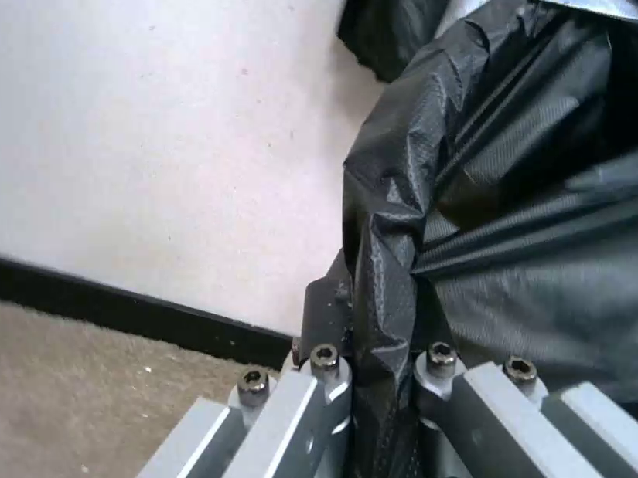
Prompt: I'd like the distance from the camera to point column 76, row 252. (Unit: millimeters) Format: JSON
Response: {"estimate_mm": 522}

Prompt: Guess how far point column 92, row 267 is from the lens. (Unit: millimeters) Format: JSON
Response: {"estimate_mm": 533}

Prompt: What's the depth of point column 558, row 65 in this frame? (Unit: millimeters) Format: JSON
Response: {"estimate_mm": 151}

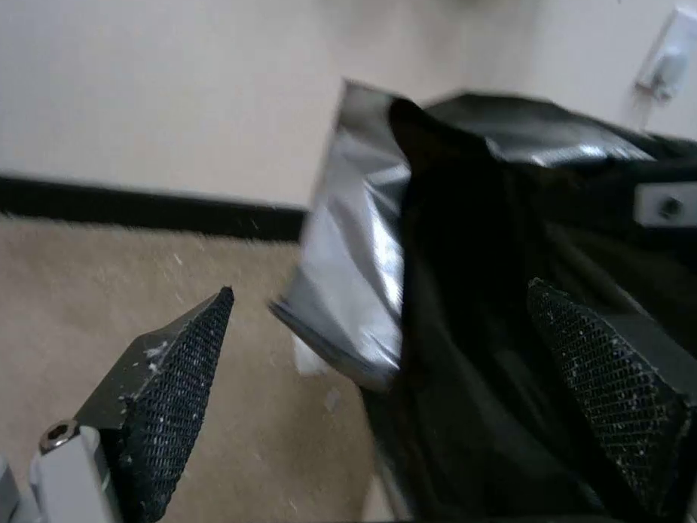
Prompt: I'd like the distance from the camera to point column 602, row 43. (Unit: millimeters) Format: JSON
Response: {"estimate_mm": 560}

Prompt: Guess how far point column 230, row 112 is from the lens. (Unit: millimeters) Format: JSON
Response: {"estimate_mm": 514}

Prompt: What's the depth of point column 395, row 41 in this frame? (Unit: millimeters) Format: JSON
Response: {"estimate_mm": 509}

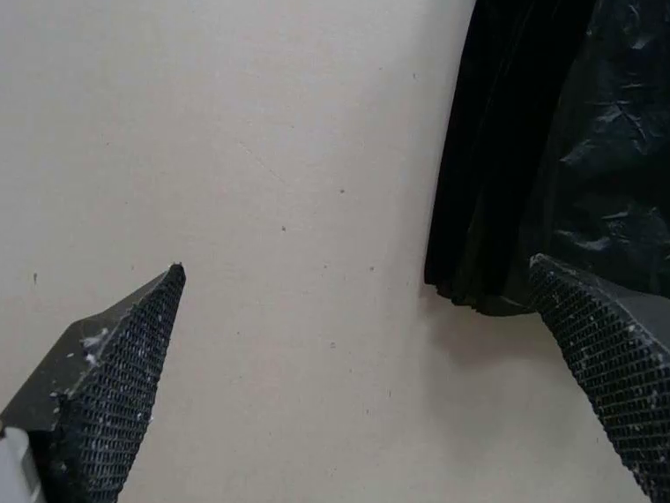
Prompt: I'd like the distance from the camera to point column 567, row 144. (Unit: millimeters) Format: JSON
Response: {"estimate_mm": 396}

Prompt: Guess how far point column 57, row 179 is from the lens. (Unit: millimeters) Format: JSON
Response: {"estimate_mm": 446}

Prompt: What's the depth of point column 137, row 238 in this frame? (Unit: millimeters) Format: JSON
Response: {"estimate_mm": 464}

